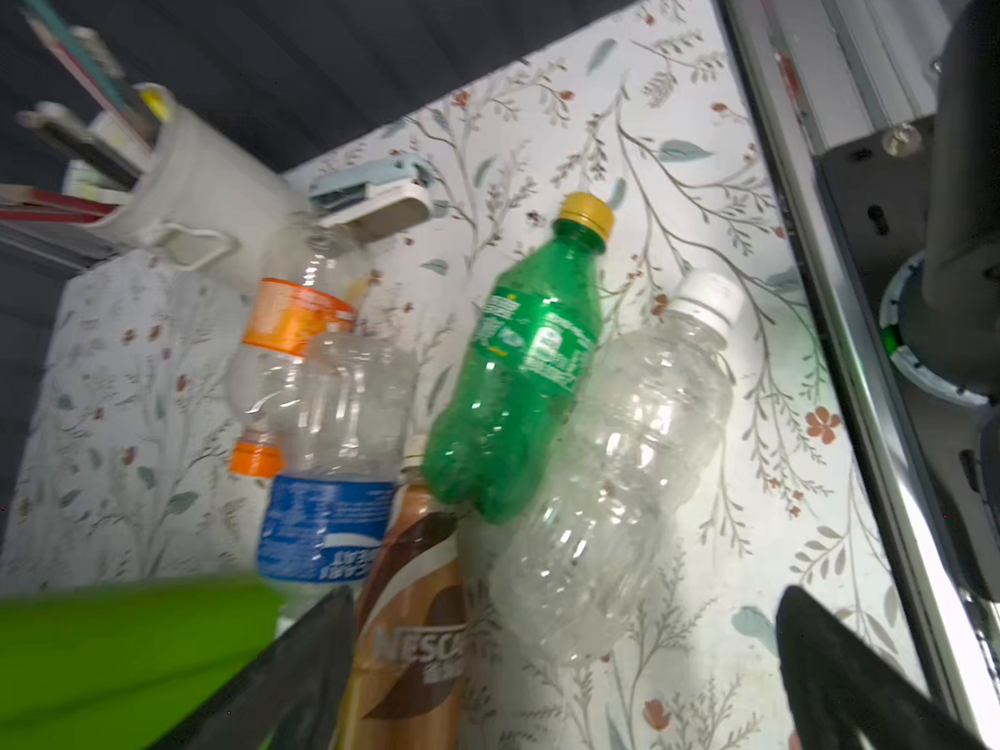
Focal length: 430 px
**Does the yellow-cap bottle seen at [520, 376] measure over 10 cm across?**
Nope

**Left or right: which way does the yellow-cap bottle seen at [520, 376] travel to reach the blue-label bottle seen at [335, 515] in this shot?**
Left

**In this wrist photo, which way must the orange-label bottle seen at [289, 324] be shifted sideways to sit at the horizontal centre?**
Right

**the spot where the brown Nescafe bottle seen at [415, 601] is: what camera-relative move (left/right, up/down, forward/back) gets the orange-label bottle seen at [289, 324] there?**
Right by 10.0 cm, down by 12.6 cm, back by 6.5 cm

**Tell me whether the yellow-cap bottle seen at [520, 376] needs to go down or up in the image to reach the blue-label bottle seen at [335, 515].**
Down

